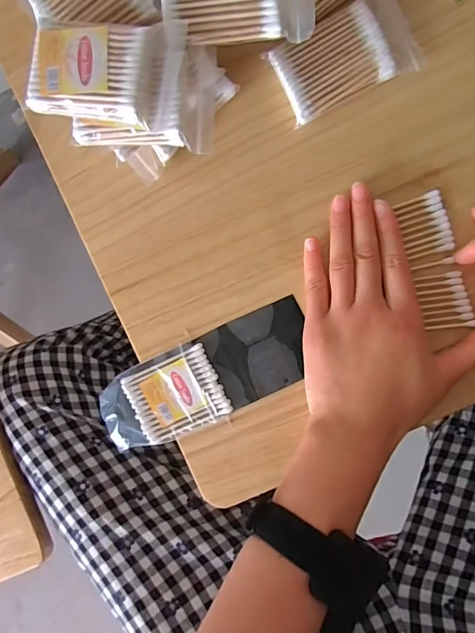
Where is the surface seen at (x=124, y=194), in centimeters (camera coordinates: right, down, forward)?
(-8.7, -9.5, 32.5)

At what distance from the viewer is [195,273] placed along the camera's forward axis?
1.051 feet

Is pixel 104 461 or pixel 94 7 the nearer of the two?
pixel 94 7

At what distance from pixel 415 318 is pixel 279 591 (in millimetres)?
180

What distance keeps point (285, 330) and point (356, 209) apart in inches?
3.89

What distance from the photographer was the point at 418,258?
29.4 cm

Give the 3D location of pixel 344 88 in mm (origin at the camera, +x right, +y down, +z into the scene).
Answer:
(74, -157, 288)

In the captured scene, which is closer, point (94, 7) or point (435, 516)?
point (94, 7)

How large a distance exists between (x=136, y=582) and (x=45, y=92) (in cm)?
34.5

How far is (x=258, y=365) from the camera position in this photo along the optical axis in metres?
0.32

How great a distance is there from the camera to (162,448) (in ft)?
1.21

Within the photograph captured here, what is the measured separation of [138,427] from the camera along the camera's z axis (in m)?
0.33

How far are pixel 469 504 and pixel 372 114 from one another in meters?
0.30

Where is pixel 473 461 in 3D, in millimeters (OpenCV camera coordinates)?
(189, 116, 335)

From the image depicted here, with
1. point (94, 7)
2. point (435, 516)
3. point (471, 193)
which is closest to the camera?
point (94, 7)

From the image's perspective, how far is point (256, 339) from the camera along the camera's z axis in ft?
1.03

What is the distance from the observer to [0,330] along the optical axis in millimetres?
664

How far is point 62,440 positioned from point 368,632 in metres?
0.27

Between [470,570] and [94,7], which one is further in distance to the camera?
[470,570]

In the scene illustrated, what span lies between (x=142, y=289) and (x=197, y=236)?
5.9cm

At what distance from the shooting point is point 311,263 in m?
0.29

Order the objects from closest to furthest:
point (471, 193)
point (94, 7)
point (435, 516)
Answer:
point (94, 7) < point (471, 193) < point (435, 516)

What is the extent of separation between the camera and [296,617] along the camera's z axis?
215 mm
